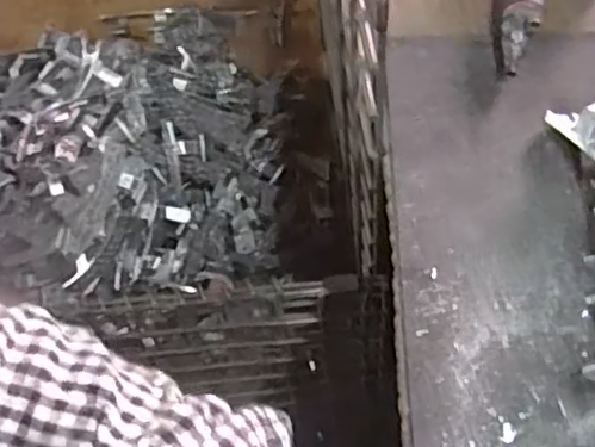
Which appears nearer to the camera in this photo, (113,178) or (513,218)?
(513,218)

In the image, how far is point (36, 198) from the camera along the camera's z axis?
104.9 centimetres

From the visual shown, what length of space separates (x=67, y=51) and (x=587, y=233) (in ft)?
3.39

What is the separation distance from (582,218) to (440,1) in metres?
0.24

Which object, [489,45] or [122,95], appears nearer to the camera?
[489,45]

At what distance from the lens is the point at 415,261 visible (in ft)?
1.61

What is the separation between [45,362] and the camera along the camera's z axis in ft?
1.09

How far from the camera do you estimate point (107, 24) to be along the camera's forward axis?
1.35 meters

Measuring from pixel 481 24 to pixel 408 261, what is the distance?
0.759ft

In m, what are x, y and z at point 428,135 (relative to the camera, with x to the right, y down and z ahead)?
(0.102, -0.069, 0.534)

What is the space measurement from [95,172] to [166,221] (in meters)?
0.11

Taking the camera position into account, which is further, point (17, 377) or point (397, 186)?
point (397, 186)

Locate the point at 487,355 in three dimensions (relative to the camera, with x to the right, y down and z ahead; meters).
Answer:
(0.125, 0.087, 0.450)

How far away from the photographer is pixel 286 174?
1.11 m

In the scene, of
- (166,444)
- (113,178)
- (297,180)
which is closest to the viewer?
(166,444)

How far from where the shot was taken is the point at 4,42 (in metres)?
1.42

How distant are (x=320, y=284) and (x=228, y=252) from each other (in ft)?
1.10

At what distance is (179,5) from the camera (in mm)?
1391

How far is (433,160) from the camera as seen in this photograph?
0.52 meters

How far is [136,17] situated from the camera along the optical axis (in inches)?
53.62

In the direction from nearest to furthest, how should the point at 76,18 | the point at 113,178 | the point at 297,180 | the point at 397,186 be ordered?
the point at 397,186 → the point at 113,178 → the point at 297,180 → the point at 76,18

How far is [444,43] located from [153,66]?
679mm

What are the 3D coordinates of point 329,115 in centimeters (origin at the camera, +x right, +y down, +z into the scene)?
(5.5, -18.1, 115.5)
